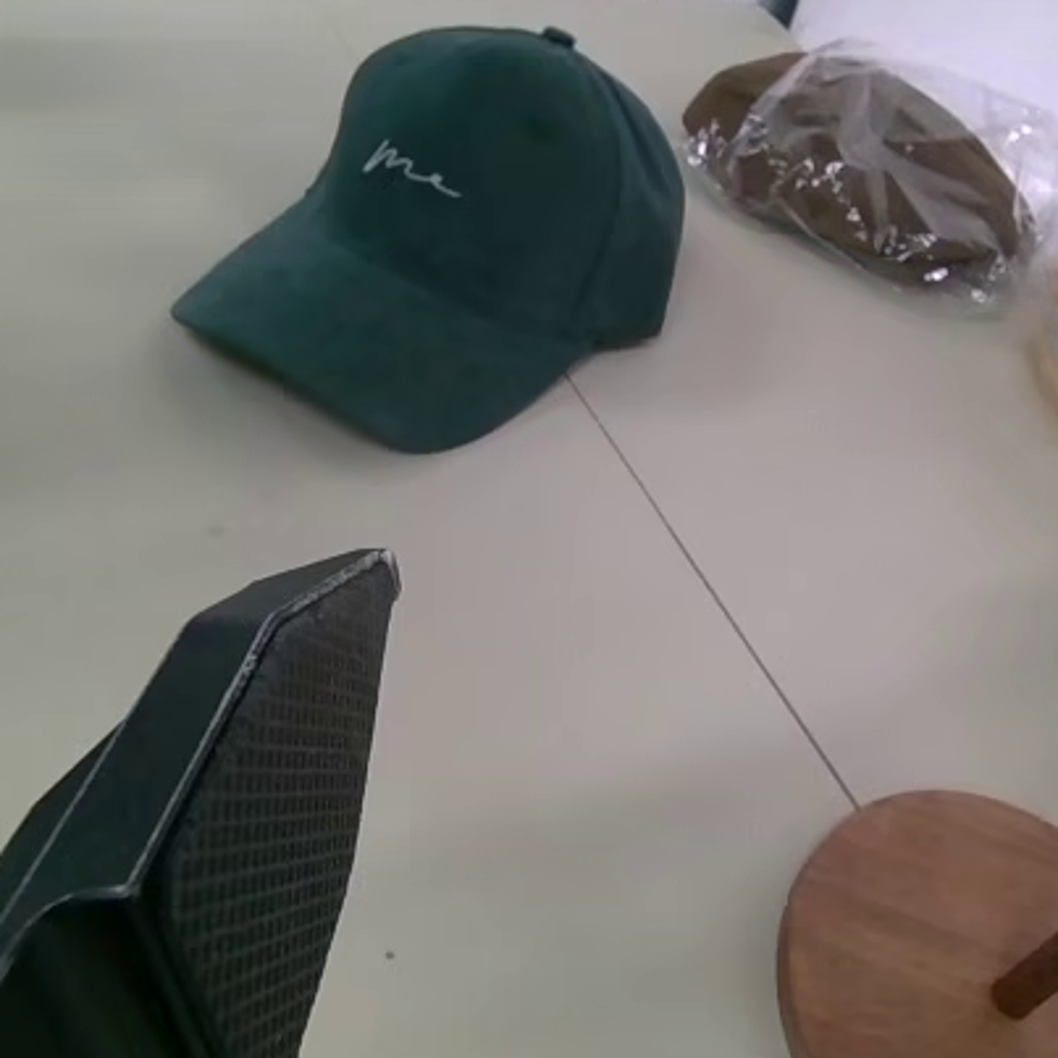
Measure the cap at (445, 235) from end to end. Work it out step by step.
Real span ≈ 15.1 cm
Opposite edges: (332, 147), (597, 353)
Span in the image = √((597 − 332)² + (353 − 147)²) = 336 px
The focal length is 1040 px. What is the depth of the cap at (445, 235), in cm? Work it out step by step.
Distance = focal length × real span / span in the image = 1040 × 15.1 / 336 = 46.7 cm
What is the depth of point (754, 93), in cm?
63.0
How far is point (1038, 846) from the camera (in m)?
0.366
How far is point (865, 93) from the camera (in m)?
0.613
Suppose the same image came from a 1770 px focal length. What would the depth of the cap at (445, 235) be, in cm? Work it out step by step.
Distance = focal length × real span / span in the image = 1770 × 15.1 / 336 = 79.5 cm
